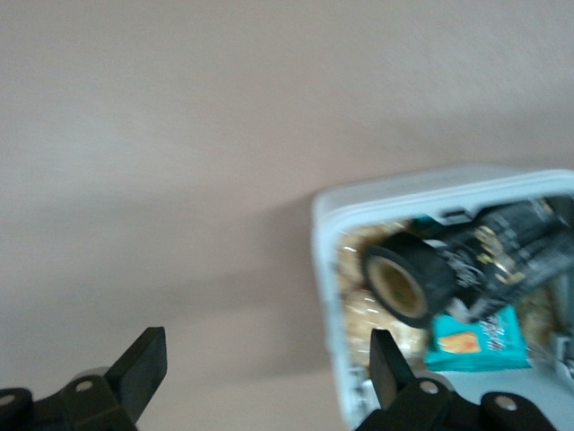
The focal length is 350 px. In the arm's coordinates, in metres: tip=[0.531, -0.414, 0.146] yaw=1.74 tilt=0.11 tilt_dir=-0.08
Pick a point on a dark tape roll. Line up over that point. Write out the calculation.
Dark tape roll: at (408, 278)
Spot straight below the gripper: (282, 257)
Offset right in the picture ≈ 0.077 m
Offset up in the picture ≈ 0.019 m (measured parallel to the ground, though from here the point appears below the landing spot)
Picture right, in the arm's axes = (cos(yaw), sin(yaw)) = (cos(1.74), sin(1.74)) = (-0.168, 0.986)
Picture up, in the arm's axes = (-sin(yaw), cos(yaw)) = (-0.986, -0.168)
Move = offset right × picture right + offset up × picture up = 0.077 × (-0.168, 0.986) + 0.019 × (-0.986, -0.168) = (-0.032, 0.073) m
Target = tip + move = (0.531, -0.414) + (-0.032, 0.073) = (0.499, -0.341) m
Distance to move = √((-0.032)² + 0.073²) = 0.080 m
Lined up before moving (within 0.02 m)? 0.080 ≥ 0.02, so no
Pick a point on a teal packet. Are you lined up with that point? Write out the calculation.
Teal packet: at (475, 336)
Spot straight below the gripper: (282, 257)
Offset right in the picture ≈ 0.125 m
Offset up in the picture ≈ -0.023 m
Picture right, in the arm's axes = (cos(yaw), sin(yaw)) = (cos(1.74), sin(1.74)) = (-0.168, 0.986)
Picture up, in the arm's axes = (-sin(yaw), cos(yaw)) = (-0.986, -0.168)
Move = offset right × picture right + offset up × picture up = 0.125 × (-0.168, 0.986) + (-0.023) × (-0.986, -0.168) = (0.002, 0.127) m
Target = tip + move = (0.531, -0.414) + (0.002, 0.127) = (0.533, -0.287) m
Distance to move = √(0.002² + 0.127²) = 0.127 m
Lined up (within 0.02 m)? 0.127 ≥ 0.02, so no
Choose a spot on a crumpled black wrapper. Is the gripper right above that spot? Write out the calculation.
Crumpled black wrapper: at (512, 247)
Spot straight below the gripper: (282, 257)
Offset right in the picture ≈ 0.132 m
Offset up in the picture ≈ 0.039 m
Picture right, in the arm's axes = (cos(yaw), sin(yaw)) = (cos(1.74), sin(1.74)) = (-0.168, 0.986)
Picture up, in the arm's axes = (-sin(yaw), cos(yaw)) = (-0.986, -0.168)
Move = offset right × picture right + offset up × picture up = 0.132 × (-0.168, 0.986) + 0.039 × (-0.986, -0.168) = (-0.061, 0.124) m
Target = tip + move = (0.531, -0.414) + (-0.061, 0.124) = (0.470, -0.290) m
Distance to move = √((-0.061)² + 0.124²) = 0.138 m
Lined up (within 0.02 m)? 0.138 ≥ 0.02, so no
